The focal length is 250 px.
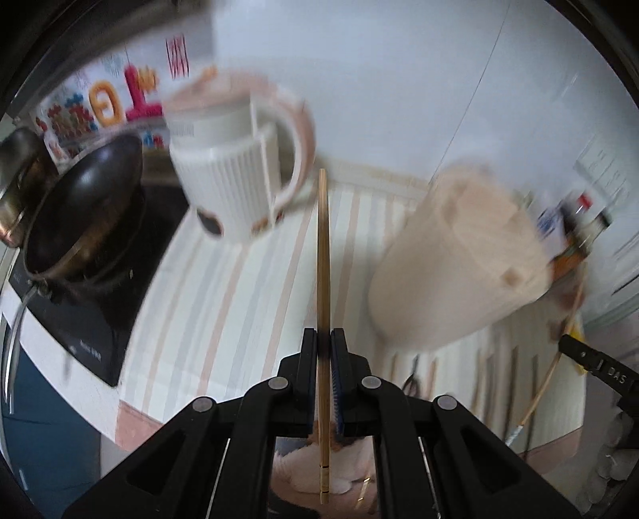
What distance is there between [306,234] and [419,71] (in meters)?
0.279

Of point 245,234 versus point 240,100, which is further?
point 245,234

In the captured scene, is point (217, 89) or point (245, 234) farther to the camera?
point (245, 234)

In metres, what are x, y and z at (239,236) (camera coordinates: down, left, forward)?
(-0.045, 0.114, 0.309)

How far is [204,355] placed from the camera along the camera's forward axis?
9.81 inches

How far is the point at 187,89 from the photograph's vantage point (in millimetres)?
176

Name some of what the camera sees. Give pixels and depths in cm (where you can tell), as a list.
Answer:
- beige holder (459, 260)
- pale bamboo chopstick (322, 256)
- striped mat (240, 280): 30.2 cm

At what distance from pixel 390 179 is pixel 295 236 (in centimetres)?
17.9

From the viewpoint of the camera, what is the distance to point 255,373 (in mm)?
251

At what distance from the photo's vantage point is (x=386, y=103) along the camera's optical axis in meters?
0.260

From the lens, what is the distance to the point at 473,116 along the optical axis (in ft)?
0.777

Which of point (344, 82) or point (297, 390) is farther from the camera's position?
point (344, 82)

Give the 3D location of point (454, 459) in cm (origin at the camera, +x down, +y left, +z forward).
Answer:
(4.6, -3.2, 4.0)

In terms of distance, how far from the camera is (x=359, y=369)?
84 mm

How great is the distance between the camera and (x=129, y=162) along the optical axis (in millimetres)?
245

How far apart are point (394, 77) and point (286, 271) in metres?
0.294

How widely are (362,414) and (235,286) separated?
266 mm

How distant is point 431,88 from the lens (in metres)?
0.223
